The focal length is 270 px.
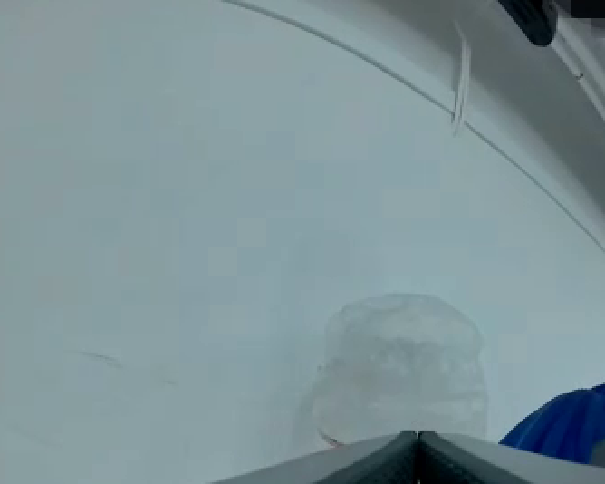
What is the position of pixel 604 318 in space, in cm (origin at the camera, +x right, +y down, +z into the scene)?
(149.2, 32.6, 77.3)

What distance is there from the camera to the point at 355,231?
0.568 meters

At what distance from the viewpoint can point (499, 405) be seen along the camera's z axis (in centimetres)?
49.4

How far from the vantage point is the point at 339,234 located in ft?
1.824

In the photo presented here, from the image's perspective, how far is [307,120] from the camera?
0.635m

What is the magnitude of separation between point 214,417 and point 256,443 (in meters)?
0.078

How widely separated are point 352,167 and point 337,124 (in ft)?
0.397

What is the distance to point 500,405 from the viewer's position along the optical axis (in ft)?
1.625

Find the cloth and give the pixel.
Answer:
(575, 419)

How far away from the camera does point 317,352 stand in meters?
0.463

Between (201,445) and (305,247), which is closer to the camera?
(201,445)

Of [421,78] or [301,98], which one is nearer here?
[301,98]

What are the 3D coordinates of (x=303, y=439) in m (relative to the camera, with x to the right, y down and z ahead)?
(-0.022, 0.327, 0.402)

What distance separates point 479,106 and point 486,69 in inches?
14.61

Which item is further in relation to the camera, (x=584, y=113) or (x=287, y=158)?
(x=584, y=113)

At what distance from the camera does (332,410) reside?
0.928ft

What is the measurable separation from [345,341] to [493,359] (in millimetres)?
528

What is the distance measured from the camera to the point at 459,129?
0.791m
